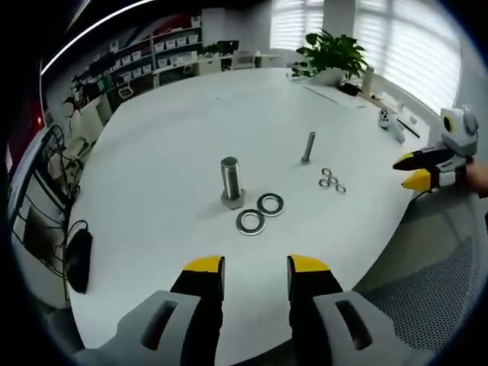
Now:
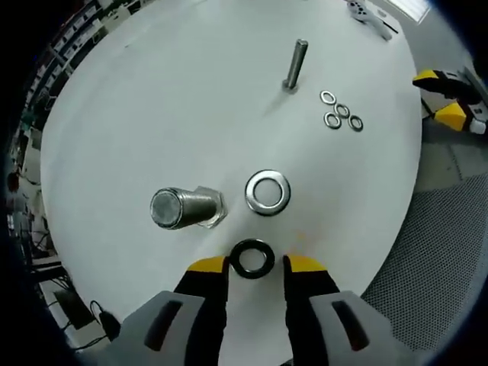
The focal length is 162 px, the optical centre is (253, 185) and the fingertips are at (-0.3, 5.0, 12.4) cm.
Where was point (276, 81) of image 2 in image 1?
[298, 156]
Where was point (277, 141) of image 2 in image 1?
[286, 183]
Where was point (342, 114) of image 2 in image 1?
[332, 181]
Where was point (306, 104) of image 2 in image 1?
[310, 171]
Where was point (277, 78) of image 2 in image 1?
[300, 155]
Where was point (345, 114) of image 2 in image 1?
[334, 182]
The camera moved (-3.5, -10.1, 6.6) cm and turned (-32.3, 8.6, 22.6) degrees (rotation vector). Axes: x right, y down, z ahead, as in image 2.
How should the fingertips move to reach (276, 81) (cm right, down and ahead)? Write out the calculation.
In image 1: (298, 156)
Lens distortion: too large to triangulate
Depth by eye ~ 14.3 cm
Right of the camera ~ 2.4 cm
Down from the camera ~ -11.0 cm
Offset = (right, down, depth) - fingertips = (2.4, -11.0, 14.3) - (-0.3, 5.0, 12.4) = (2.7, -16.0, 1.9) cm
Would the fingertips close on that exact spot? no
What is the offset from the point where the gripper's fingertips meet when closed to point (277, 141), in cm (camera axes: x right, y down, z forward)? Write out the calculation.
In image 1: (286, 183)
Lens distortion: small
Corrected for the turn = (286, 183) rotated by (32.3, -8.6, -22.6) degrees = (241, 72)
Parallax in y = 72 - 141 = -69 px
Pixels from centre = 72 - 185 = -113 px
Depth = (focal length * move down - pixels from centre * move ahead) / parallax = (162 * (-10.1) - (-113) * 6.6) / (-69) = (-1636.2 - (-745.8)) / (-69) = -890.4 / (-69) = 12.9 cm
Right of the camera ~ 2.0 cm
Down from the camera ~ -3.7 cm
Offset = (right, down, depth) - fingertips = (2.0, -3.7, 12.9) - (-0.3, 5.0, 12.4) = (2.3, -8.7, 0.5) cm
Would the fingertips close on that exact spot? no
